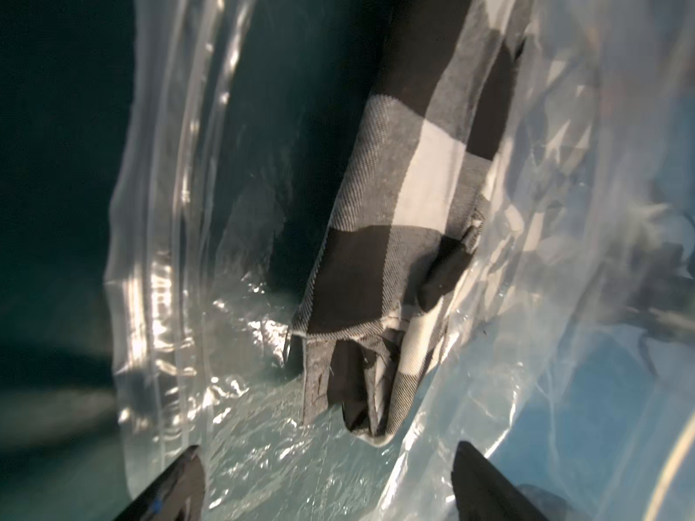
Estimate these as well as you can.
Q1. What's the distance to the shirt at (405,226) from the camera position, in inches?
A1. ~4.8 inches.

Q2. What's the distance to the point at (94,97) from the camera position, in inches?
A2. ~2.4 inches.

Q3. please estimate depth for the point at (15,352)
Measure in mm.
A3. ~64 millimetres.

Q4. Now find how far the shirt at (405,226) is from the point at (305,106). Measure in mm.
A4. ~57 millimetres.

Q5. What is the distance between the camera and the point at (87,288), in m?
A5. ~0.070 metres.

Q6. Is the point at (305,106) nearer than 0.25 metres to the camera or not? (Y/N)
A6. Y.

